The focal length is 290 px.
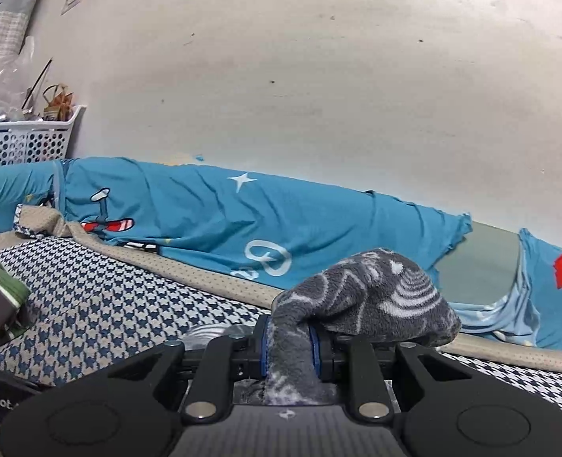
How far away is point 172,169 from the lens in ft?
1.695

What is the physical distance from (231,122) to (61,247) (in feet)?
1.397

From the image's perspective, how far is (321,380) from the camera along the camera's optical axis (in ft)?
0.285

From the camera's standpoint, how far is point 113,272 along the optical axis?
424 mm

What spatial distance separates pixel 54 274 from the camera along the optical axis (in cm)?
37.5

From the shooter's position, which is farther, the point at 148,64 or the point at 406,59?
the point at 148,64

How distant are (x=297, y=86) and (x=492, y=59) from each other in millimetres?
375

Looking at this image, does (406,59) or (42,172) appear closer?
(406,59)

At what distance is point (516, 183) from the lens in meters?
0.385

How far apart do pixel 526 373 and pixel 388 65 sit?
52.8 centimetres

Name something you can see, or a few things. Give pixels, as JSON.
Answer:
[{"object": "grey fleece garment", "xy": [368, 296]}]

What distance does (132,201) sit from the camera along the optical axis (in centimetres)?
52.5

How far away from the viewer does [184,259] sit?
0.457 meters

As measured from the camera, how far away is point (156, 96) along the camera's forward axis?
1.973 ft

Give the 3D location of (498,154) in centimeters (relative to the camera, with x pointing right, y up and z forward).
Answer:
(36.8, 13.6, 39.1)

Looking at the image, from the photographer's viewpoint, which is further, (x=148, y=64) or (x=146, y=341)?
(x=148, y=64)

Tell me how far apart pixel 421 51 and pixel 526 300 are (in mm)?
440

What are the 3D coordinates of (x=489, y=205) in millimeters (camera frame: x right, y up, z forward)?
(350, 46, 407)
